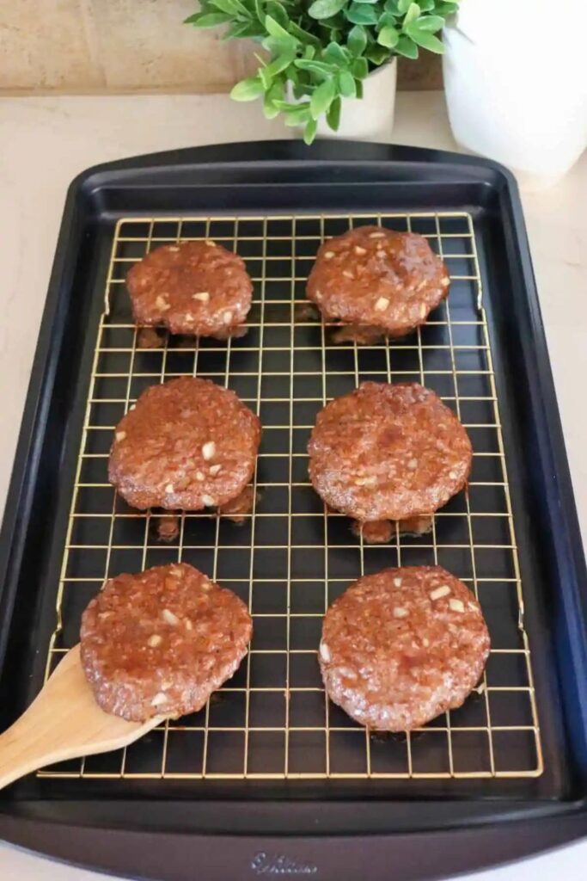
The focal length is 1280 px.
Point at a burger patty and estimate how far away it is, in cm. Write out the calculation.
Location: (162, 643)
Endpoints: (86, 674), (245, 606)
Size in the image = sqrt((245 - 86)^2 + (674 - 606)^2) = 173 px
Physical size ≈ 9.5 cm
Depth = focal length * physical size / size in the image = 1280 * 9.5 / 173 = 70.3 cm
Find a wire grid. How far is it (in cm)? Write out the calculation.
Location: (300, 525)
Endpoints: (256, 217), (344, 776)
Size in the image = sqrt((344 - 256)^2 + (776 - 217)^2) = 566 px
Physical size ≈ 33.6 cm
Depth = focal length * physical size / size in the image = 1280 * 33.6 / 566 = 76.0 cm
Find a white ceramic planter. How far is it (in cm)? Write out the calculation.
Location: (368, 109)
Endpoints: (333, 138), (396, 62)
Size in the image = sqrt((396 - 333)^2 + (138 - 62)^2) = 99 px
Physical size ≈ 6.7 cm
Depth = focal length * physical size / size in the image = 1280 * 6.7 / 99 = 86.6 cm
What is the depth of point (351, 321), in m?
0.824
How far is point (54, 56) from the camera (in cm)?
92.7
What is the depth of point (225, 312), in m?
0.820
